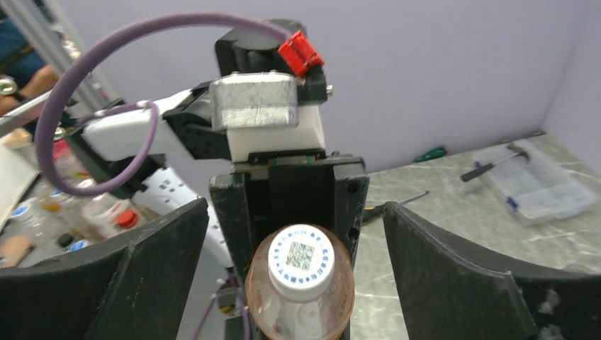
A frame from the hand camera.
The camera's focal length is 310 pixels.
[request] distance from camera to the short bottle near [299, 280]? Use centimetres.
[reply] around 12.9 cm
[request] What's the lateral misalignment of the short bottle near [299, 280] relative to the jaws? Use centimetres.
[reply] 0.3 cm to the right
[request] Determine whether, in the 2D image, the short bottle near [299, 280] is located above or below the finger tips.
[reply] below
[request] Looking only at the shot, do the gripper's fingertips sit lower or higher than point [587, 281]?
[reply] higher
